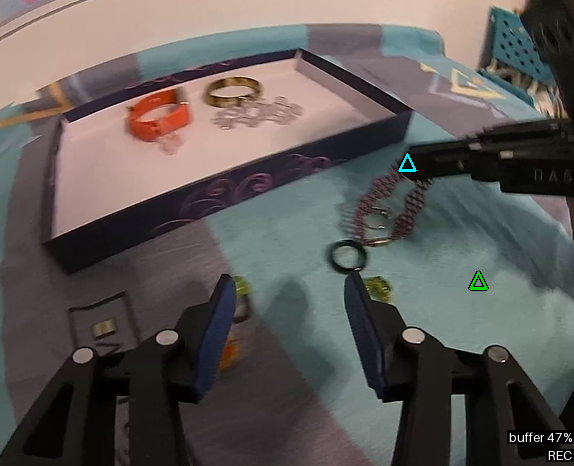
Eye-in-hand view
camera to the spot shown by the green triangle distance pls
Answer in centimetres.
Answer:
15.8 cm
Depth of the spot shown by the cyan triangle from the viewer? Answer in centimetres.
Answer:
16.5 cm
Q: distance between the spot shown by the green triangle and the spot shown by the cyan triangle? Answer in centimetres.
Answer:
8.9 cm
